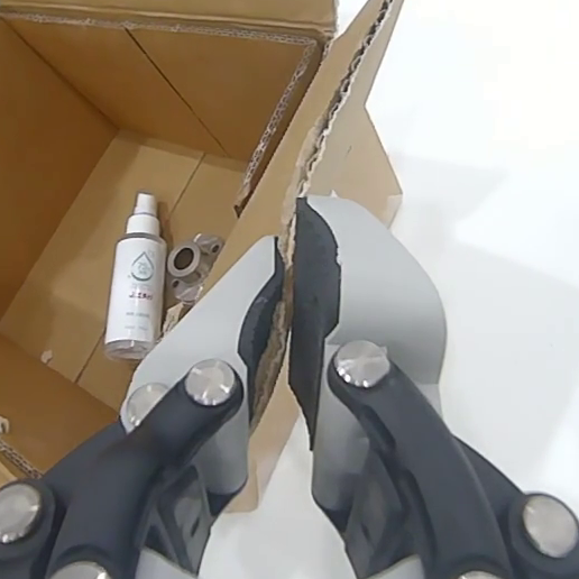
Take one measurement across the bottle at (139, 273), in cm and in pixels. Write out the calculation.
Physical span: about 12.8 cm
Edge pixels: (129, 359), (149, 193)
Span in the image = sqrt((149 - 129)^2 + (359 - 193)^2) = 167 px
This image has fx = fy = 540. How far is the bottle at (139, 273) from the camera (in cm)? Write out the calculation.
Depth = focal length * physical span / span in the image = 540 * 12.8 / 167 = 41.4 cm
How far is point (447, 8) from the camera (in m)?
0.433
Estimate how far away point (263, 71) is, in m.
0.292
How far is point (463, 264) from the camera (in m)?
0.350
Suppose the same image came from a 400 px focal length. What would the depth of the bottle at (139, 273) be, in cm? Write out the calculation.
Depth = focal length * physical span / span in the image = 400 * 12.8 / 167 = 30.7 cm
